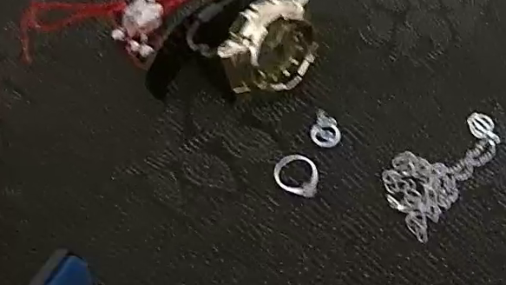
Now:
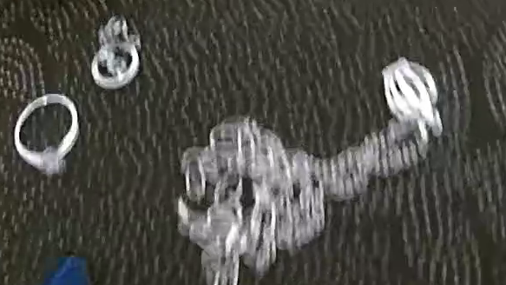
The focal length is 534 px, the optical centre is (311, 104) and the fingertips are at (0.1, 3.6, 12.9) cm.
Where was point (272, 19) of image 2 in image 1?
[404, 101]
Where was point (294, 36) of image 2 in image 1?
[418, 109]
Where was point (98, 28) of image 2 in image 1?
[304, 116]
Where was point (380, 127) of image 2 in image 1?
[472, 146]
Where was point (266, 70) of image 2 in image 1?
[410, 128]
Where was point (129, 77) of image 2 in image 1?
[337, 140]
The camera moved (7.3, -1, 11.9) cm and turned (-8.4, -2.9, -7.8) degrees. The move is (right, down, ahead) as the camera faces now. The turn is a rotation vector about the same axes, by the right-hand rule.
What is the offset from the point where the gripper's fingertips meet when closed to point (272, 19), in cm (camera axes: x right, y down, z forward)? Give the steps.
Match in image 1: (404, 101)
Lens distortion: small
Corrected for the turn = (404, 101) rotated by (8.4, 2.9, 7.8) degrees = (438, 37)
Shift in x = 438 - 272 = 166 px
Pixels from centre = 438 - 311 = 127 px
Depth = (focal length * move right - pixels from centre * move ahead) / shift = (534 * 7.3 - 127 * 11.9) / 166 = (3898.2 - 1511.3) / 166 = 2386.9 / 166 = 14.4 cm
Right of the camera = (x - centre x) * depth / focal length = (272 - 311) * 14.4 / 534 = -1.1 cm
Down from the camera = (y - centre y) * depth / focal length = (19 - 104) * 14.4 / 534 = -2.3 cm
Offset = (right, down, depth) - fingertips = (-1.1, -2.3, 14.4) - (0.1, 3.6, 12.9) = (-1.2, -5.9, 1.5) cm
Between the fingers? no
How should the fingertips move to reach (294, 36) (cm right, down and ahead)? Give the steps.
Match in image 1: (418, 109)
Lens distortion: small
Corrected for the turn = (418, 109) rotated by (8.4, 2.9, 7.8) degrees = (451, 47)
Shift in x = 451 - 294 = 157 px
Pixels from centre = 451 - 311 = 140 px
Depth = (focal length * move right - pixels from centre * move ahead) / shift = (534 * 7.3 - 140 * 11.9) / 157 = (3898.2 - 1666) / 157 = 2232.2 / 157 = 14.2 cm
Right of the camera = (x - centre x) * depth / focal length = (294 - 311) * 14.2 / 534 = -0.5 cm
Down from the camera = (y - centre y) * depth / focal length = (36 - 104) * 14.2 / 534 = -1.8 cm
Offset = (right, down, depth) - fingertips = (-0.5, -1.8, 14.2) - (0.1, 3.6, 12.9) = (-0.6, -5.4, 1.3) cm
Between the fingers? no
